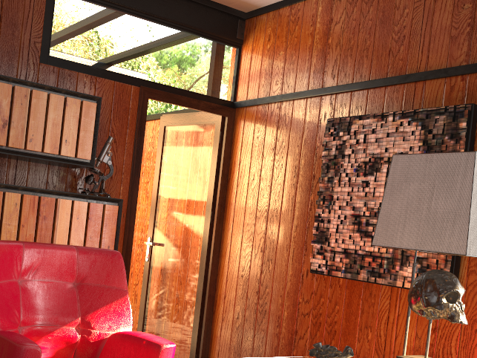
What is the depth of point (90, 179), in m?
3.683
